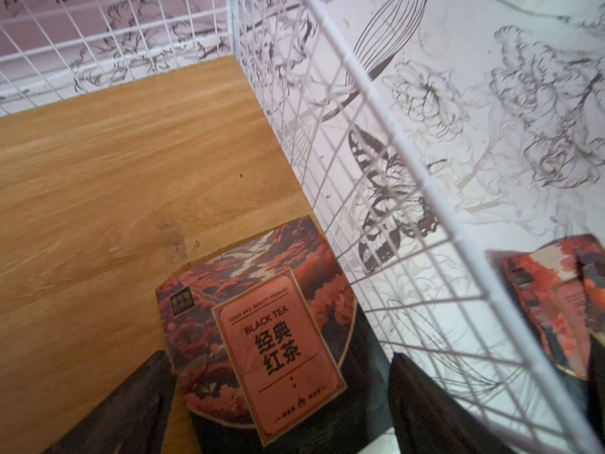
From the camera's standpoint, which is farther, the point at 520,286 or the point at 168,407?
the point at 520,286

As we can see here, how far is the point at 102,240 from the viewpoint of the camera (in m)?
0.11

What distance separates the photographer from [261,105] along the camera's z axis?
6.25 inches

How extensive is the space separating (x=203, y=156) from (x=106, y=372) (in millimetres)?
100

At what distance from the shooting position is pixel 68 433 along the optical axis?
56 millimetres

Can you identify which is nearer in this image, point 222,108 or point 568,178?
point 222,108

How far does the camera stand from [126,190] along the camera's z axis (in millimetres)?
118

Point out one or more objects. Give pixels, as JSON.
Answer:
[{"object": "pink-label tea bag", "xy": [268, 334]}]

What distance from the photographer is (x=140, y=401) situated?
0.239 feet

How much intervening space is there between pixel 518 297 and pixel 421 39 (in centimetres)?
17.9

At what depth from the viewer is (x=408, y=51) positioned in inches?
7.66

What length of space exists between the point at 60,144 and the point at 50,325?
0.08m

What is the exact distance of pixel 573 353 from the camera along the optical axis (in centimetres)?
14.1

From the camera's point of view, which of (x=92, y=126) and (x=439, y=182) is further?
(x=439, y=182)

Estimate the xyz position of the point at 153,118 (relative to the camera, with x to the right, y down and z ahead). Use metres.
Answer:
(-0.083, -0.057, 0.134)

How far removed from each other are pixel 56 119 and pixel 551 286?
0.28 m

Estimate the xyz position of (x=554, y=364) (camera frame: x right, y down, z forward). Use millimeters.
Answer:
(124, 64, 139)

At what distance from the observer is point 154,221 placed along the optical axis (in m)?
0.12
